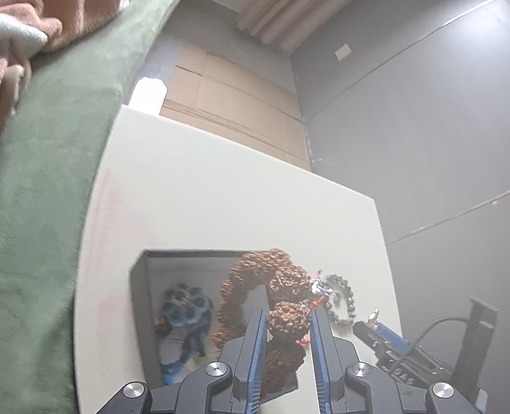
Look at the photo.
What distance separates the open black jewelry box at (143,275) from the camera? 0.157 m.
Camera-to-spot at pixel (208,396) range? 0.060 m.
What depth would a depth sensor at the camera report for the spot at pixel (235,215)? 0.288 m.
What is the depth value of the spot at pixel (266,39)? 1.426 m.
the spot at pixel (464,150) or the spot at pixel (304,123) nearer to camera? The spot at pixel (464,150).
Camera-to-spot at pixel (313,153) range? 1.218 m.
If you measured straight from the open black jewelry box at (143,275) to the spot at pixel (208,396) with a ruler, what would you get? 0.113 m.
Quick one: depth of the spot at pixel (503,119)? 0.522 m.
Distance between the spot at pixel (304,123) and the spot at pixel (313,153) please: 0.216 m.
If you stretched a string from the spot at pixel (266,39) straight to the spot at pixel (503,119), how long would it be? 1.330 m.
